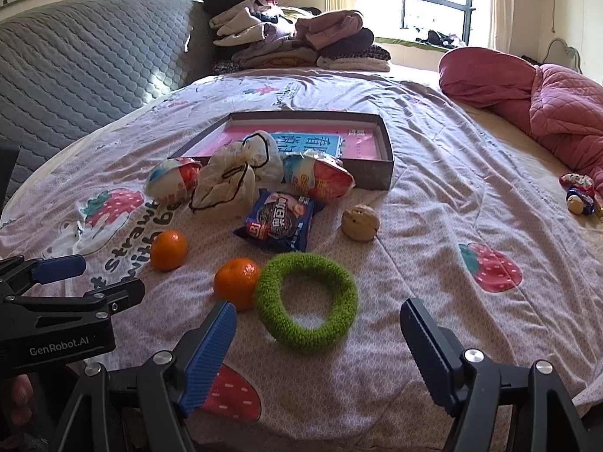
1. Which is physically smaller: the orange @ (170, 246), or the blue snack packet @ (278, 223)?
The orange
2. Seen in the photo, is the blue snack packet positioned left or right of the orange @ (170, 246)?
Right
